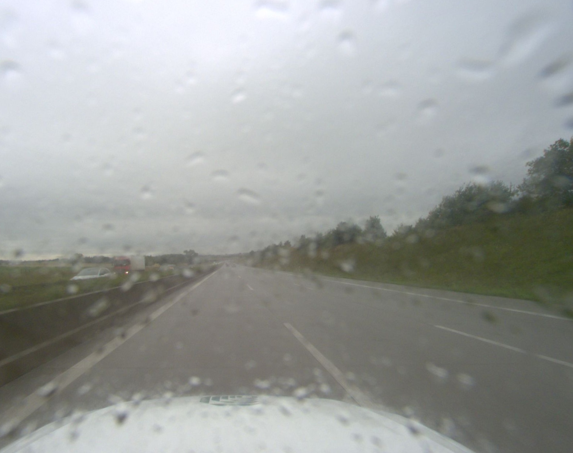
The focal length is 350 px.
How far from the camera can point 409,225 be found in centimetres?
5395

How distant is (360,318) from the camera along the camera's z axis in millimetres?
9912

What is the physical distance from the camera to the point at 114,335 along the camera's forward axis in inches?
267

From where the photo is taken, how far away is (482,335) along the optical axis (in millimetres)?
7919

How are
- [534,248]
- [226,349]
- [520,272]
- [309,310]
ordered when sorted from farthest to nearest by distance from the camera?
[534,248], [520,272], [309,310], [226,349]

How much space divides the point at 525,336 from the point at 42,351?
9079mm

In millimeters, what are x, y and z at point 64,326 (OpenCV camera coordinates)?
(-4028, 1776, 5654)

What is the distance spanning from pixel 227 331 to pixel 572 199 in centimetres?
3187

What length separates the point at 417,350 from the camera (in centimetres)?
641

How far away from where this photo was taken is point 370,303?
13.4 m

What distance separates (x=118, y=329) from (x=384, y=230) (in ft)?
243

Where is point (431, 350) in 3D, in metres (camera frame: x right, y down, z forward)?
(2.39, 2.10, 6.39)

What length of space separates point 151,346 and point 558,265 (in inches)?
874

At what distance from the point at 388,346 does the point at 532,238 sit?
81.7ft

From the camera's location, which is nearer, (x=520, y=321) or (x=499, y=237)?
(x=520, y=321)

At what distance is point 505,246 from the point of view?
93.1ft

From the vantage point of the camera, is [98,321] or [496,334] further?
[496,334]

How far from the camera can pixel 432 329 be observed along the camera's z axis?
27.5 feet

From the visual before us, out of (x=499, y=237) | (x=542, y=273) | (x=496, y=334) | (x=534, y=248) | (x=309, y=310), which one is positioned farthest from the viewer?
(x=499, y=237)

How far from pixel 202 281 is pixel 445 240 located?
2335 centimetres

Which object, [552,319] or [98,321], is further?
[552,319]

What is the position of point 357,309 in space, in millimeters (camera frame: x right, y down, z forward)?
(2132, 2629, 11607)

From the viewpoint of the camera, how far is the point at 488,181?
47.7 m
